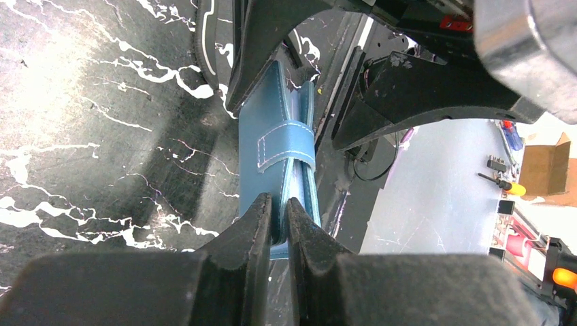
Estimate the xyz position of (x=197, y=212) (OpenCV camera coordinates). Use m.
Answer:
(-0.076, 0.042, 0.260)

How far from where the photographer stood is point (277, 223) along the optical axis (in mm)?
136

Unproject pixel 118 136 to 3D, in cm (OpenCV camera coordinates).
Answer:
(-12.7, -2.3, 22.5)

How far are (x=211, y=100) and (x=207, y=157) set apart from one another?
0.05m

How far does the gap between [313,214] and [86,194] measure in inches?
6.77

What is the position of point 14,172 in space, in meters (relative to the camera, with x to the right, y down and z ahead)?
(-0.176, 0.004, 0.191)

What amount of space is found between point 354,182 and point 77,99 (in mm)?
298

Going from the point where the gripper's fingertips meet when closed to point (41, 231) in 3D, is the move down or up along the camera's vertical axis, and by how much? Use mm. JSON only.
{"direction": "down", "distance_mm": 28}

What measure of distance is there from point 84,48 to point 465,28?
0.785 ft

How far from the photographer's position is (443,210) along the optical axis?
19.61 inches

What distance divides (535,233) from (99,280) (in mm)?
923

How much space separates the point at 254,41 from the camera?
0.13 meters

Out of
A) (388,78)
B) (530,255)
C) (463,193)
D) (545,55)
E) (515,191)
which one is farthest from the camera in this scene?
(530,255)

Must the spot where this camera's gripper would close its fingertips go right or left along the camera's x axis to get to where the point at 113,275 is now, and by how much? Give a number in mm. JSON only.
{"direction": "left", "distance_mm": 16}

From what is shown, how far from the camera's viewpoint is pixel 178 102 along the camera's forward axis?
0.821 ft

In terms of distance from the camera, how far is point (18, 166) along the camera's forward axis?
192 mm

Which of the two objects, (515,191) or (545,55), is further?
(515,191)

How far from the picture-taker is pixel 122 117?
22.6cm

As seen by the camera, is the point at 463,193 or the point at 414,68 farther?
the point at 463,193

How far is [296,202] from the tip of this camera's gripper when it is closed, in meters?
0.02

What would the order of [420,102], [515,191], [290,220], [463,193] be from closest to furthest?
[290,220] < [420,102] < [463,193] < [515,191]

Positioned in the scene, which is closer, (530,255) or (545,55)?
(545,55)

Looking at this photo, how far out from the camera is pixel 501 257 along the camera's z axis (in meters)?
0.59

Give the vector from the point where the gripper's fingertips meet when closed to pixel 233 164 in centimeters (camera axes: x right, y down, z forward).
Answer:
(-4.5, -1.9, 13.0)

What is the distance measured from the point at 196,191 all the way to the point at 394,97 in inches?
6.99

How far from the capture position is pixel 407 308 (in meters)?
0.03

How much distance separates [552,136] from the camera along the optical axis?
1783 millimetres
